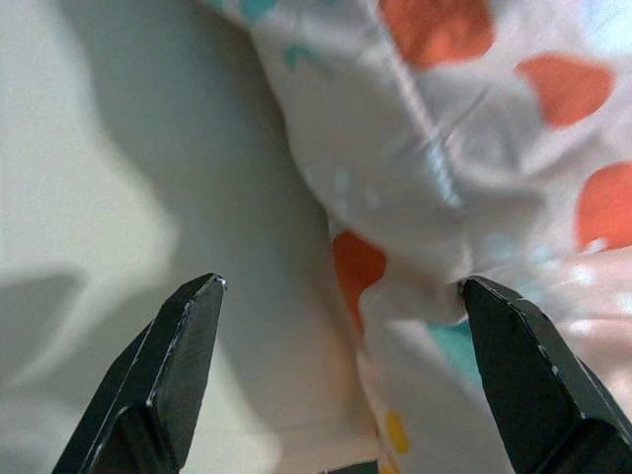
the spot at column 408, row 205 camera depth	4 inches.
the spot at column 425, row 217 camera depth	4 inches.
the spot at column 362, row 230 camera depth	5 inches.
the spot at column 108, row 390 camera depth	3 inches.
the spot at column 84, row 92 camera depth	6 inches.
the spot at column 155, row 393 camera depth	3 inches.
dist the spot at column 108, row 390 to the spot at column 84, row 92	5 inches.
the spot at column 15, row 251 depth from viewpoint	5 inches.
